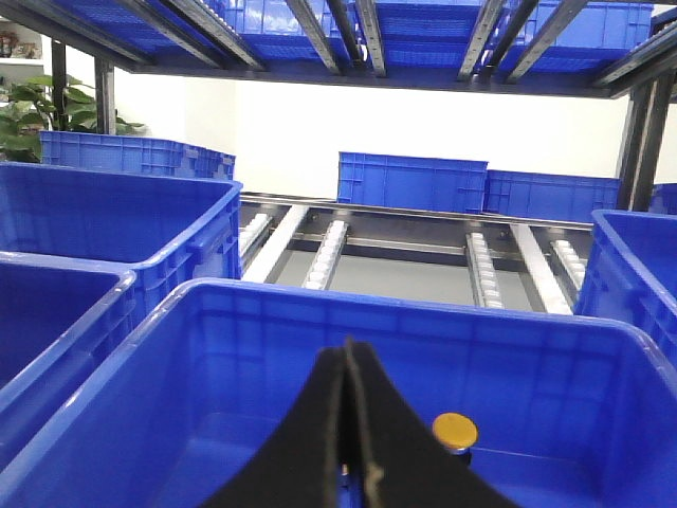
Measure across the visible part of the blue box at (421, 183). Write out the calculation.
Real size: about 41.4 cm
Opposite edges: (339, 178), (484, 187)
Size in pixels = sqrt((484 - 339)^2 + (187 - 178)^2) = 145 px
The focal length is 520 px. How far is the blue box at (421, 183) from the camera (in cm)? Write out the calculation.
Distance from the camera = focal length * real size / size in pixels = 520 * 41.4 / 145 = 148.5 cm
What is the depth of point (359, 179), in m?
1.515
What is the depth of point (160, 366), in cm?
45.3
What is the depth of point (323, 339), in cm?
51.1
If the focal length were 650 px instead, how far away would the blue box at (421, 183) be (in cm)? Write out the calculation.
Distance from the camera = focal length * real size / size in pixels = 650 * 41.4 / 145 = 185.6 cm
